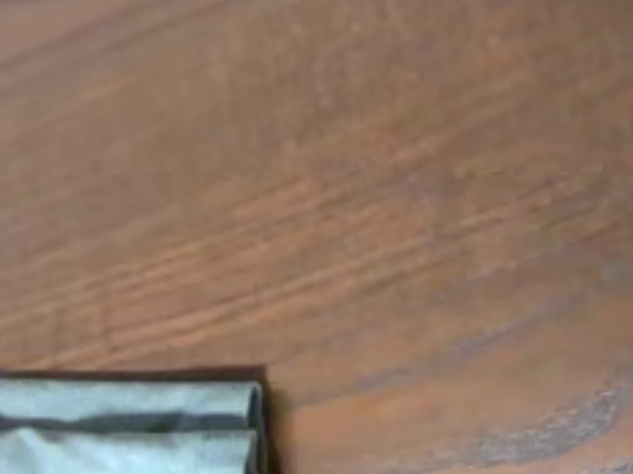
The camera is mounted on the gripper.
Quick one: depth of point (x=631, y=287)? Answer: 25.5 cm or so.
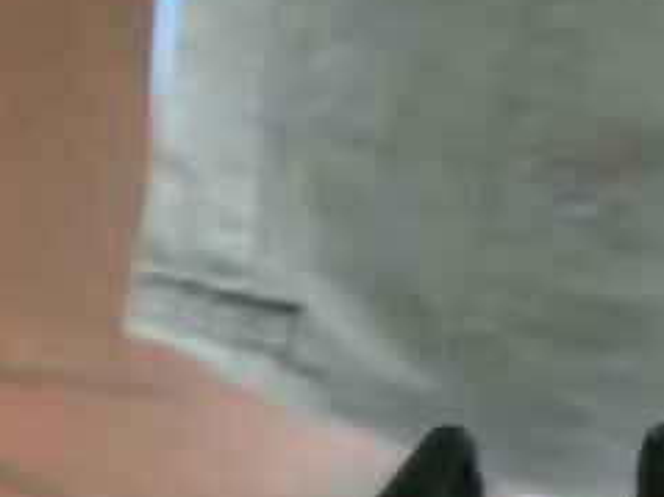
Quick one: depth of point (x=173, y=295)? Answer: 33.6 cm or so.
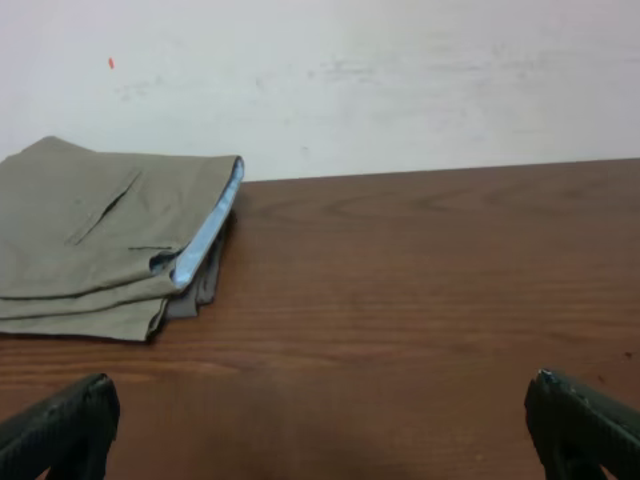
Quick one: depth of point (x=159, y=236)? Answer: 41.4 cm or so.
